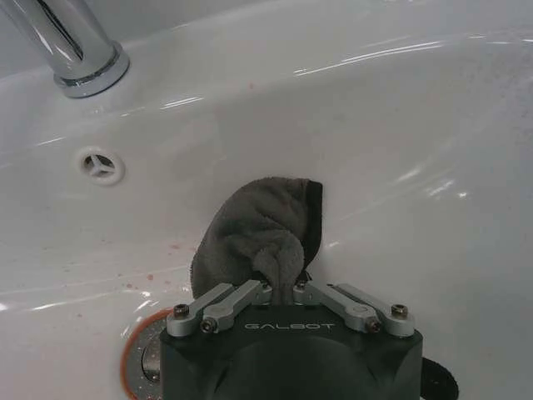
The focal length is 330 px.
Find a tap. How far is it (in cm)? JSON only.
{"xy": [70, 46], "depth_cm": 19.0}
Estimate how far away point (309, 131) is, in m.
0.186
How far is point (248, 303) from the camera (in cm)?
14.2
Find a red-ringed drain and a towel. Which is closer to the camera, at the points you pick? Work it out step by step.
Red-ringed drain: at (136, 353), depth ≈ 22.6 cm
Towel: at (254, 232), depth ≈ 19.8 cm
Comparison: 19.8 < 22.6
Closer to the camera: towel
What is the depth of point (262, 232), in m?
0.197
